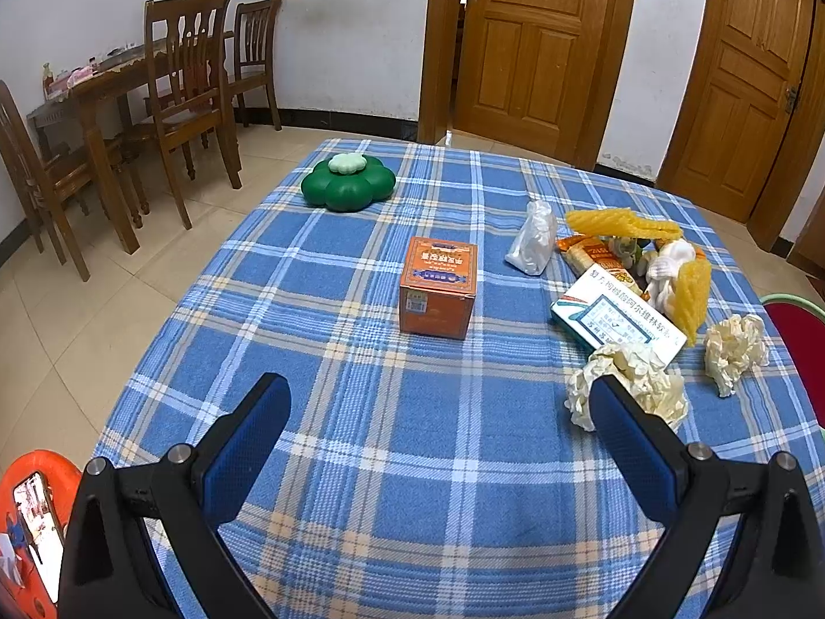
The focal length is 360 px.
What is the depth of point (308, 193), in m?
0.327
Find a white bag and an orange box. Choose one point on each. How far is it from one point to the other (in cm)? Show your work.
White bag: pixel (532, 247), depth ≈ 27.3 cm
Orange box: pixel (439, 273), depth ≈ 21.2 cm
Offset in the image plane ≈ 7.5 cm
Depth offset = 27.3 − 21.2 = 6.1 cm
Straight-line distance = √(offset in the image plane² + depth offset²) = √(7.5² + 6.1²) = 9.7 cm
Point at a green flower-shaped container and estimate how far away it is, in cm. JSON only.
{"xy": [329, 189], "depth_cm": 32.0}
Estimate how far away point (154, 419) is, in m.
0.153
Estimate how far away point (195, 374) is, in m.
0.184
